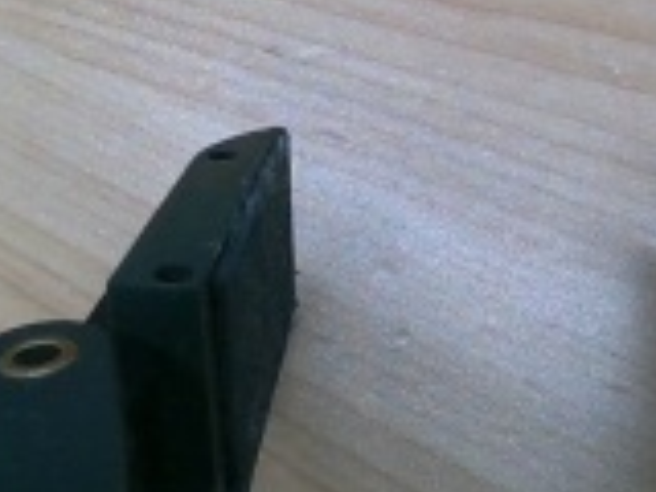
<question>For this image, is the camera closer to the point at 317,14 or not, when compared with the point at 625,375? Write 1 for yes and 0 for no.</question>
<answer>0</answer>
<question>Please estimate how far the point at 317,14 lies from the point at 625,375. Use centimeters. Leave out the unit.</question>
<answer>6.6</answer>
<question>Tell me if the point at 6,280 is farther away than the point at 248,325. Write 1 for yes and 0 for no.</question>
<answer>1</answer>
